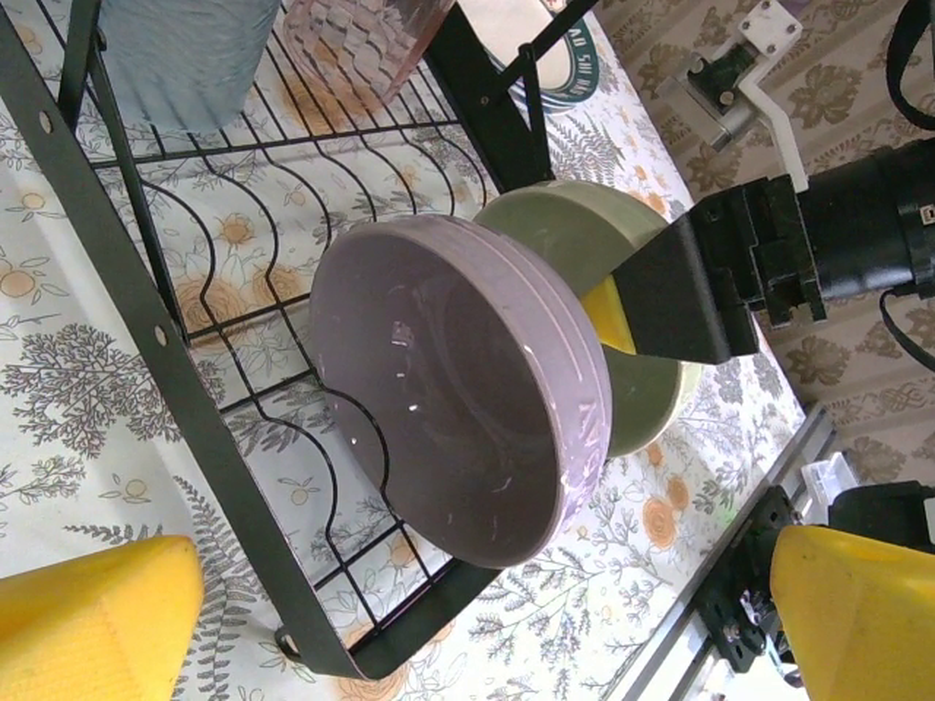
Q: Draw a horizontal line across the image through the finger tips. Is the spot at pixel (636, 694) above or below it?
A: below
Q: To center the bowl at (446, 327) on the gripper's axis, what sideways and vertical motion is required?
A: 0.015 meters left; 0.038 meters down
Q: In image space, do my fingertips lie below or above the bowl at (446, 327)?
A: below
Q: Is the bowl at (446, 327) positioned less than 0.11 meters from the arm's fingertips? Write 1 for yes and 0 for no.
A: 0
